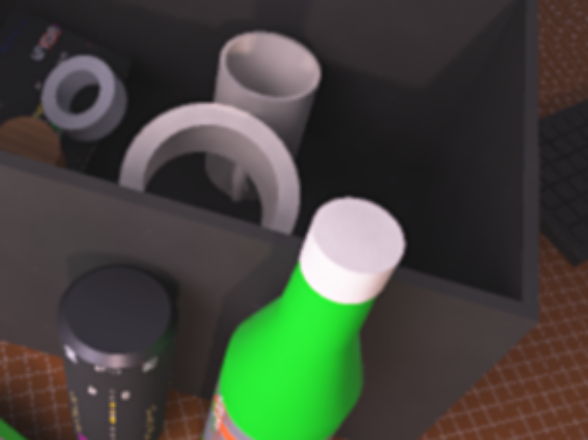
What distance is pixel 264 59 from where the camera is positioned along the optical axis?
501mm

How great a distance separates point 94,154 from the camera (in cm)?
51.6

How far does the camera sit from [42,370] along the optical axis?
40.5 cm

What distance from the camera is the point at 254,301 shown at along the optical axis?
0.323 metres

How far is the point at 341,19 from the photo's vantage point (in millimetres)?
496

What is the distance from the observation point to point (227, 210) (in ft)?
1.673
